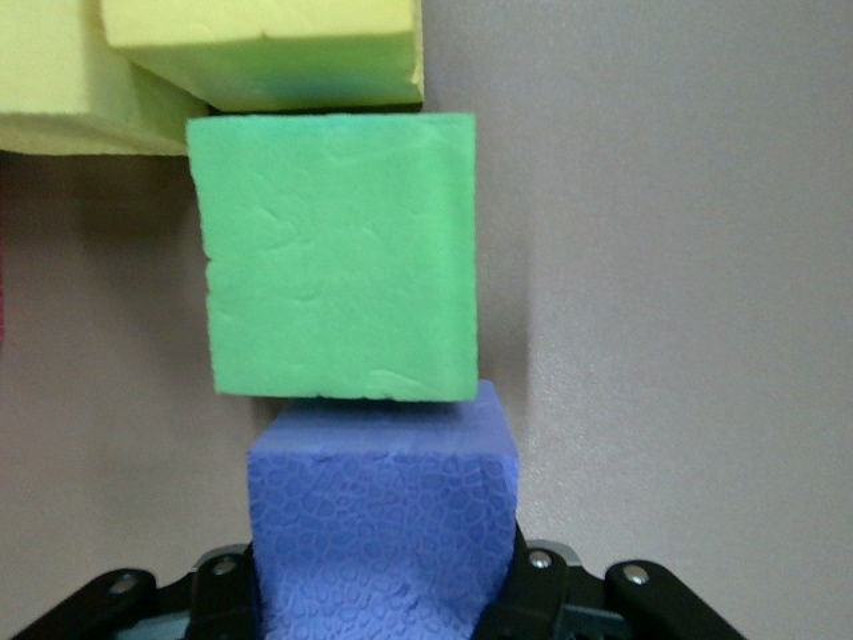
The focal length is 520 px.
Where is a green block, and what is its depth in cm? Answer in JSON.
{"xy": [339, 216], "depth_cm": 10.9}
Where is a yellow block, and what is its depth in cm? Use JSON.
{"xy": [244, 54], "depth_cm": 11.0}
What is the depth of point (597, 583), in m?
0.113
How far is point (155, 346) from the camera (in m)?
0.174
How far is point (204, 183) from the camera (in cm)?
10.8
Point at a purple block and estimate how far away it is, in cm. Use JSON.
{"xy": [383, 500], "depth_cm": 10.8}
